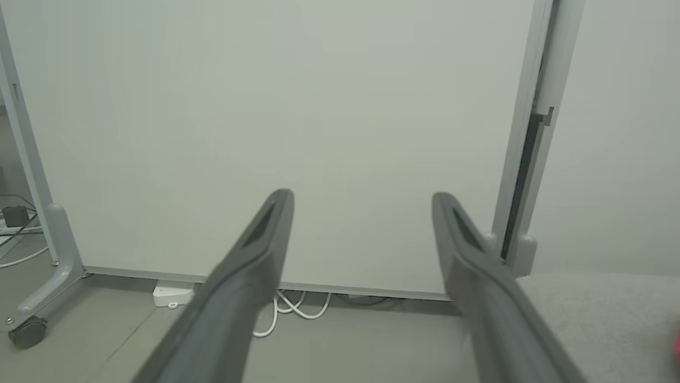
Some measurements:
Find the distance between point <667, 0> and the camera. Answer in cm. Digits only.
48.8
Find the distance between point <538, 28> and the camera. Answer in cm. Digits only.
53.9
Find the distance between the seat @ <606, 330> and the camera. Answer in cm. Digits only.
31.3
Find the distance between point <127, 254> and the camera. Answer in cm. Digits only.
84.8
Find the distance between point <135, 361> and the camera. Answer in cm. Digits only.
71.4
Find the distance between point <81, 2> and the camera. Answer in cm. Digits only.
63.1
How long would a straight line from the seat @ <606, 330> to point <127, 254> be? Answer in cm. Digits only.
92.2
